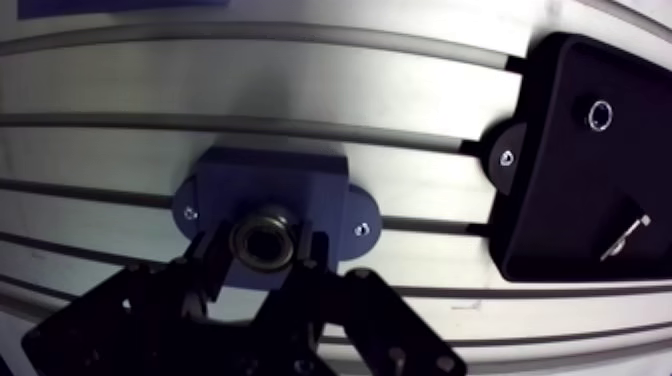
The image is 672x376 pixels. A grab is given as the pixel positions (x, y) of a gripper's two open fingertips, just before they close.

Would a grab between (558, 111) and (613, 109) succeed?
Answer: Yes

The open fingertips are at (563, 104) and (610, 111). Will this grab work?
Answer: Yes

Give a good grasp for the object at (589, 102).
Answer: [[575, 143], [599, 76]]

